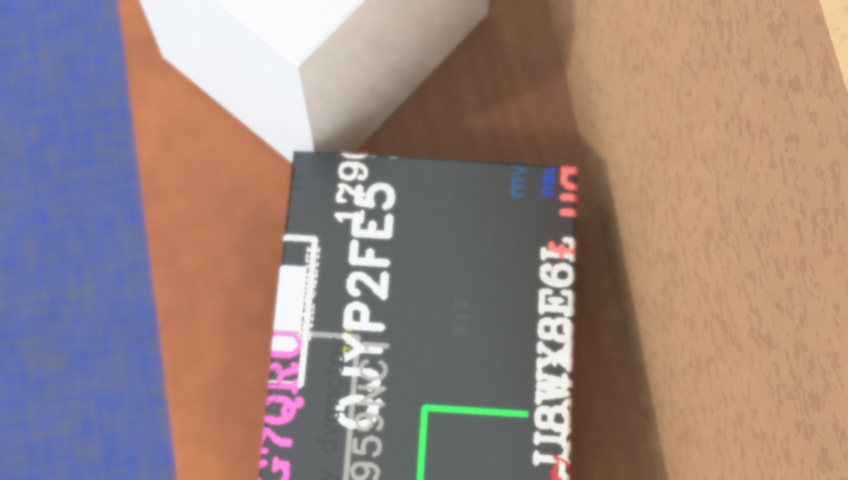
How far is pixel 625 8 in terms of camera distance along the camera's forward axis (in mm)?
273

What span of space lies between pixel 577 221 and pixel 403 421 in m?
0.081

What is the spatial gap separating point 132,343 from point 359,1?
81.7 cm

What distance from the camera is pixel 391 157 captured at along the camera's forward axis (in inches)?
12.26

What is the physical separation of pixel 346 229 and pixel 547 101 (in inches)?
3.04

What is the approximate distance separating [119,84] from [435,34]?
84.6 centimetres

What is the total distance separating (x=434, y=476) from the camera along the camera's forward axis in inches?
11.25

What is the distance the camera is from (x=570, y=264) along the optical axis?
30.2cm

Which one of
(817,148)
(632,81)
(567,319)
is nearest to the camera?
(817,148)

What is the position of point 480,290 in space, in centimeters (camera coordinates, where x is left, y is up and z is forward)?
(-1.3, -1.2, 30.0)

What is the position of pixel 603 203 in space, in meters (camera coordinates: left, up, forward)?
(-0.046, 0.009, 0.329)

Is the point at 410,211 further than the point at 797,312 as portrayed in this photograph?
Yes

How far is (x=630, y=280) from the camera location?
1.020ft

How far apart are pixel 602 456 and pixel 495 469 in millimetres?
42

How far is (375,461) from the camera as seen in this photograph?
0.941 feet

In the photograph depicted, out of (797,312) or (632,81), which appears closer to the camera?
(797,312)

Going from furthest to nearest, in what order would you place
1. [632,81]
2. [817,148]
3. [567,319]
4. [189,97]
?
[189,97] > [567,319] > [632,81] > [817,148]

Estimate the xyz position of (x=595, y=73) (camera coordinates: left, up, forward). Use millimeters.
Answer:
(-42, 41, 314)

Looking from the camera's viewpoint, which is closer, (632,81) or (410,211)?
(632,81)

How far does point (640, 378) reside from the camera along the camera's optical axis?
0.317 meters

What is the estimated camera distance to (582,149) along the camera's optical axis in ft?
1.133

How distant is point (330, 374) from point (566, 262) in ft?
0.201

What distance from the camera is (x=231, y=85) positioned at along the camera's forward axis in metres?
0.326
